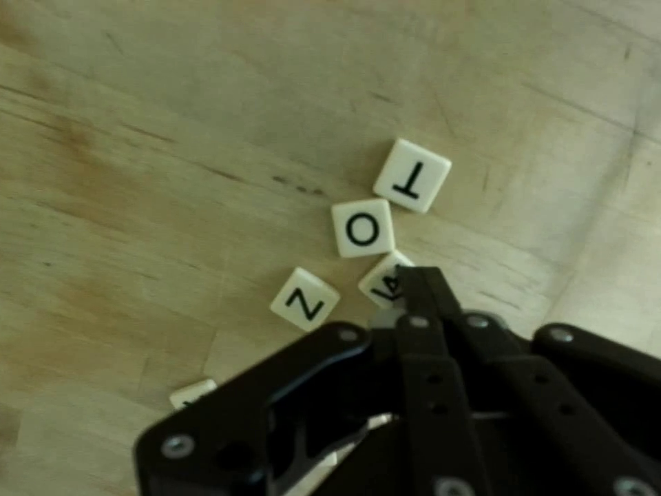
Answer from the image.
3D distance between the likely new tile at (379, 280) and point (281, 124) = 2.4 in.
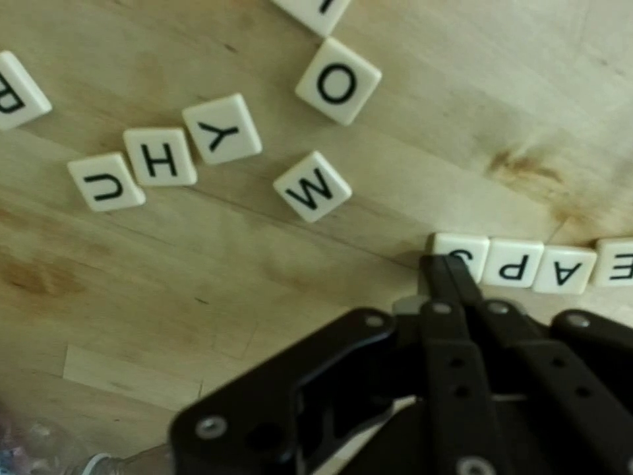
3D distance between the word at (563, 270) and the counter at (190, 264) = 5.3 in.
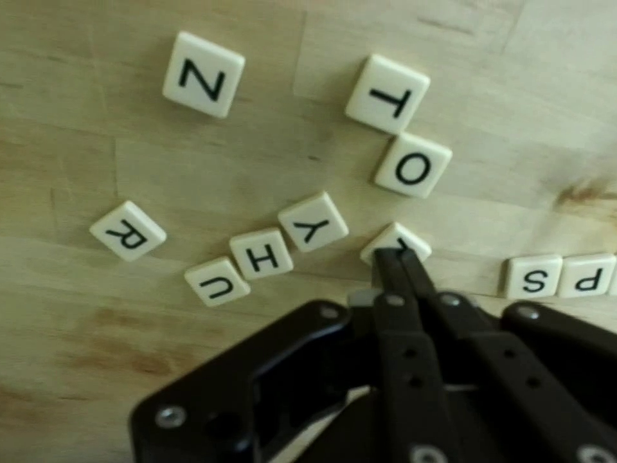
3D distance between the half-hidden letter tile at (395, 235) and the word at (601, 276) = 3.2 in.
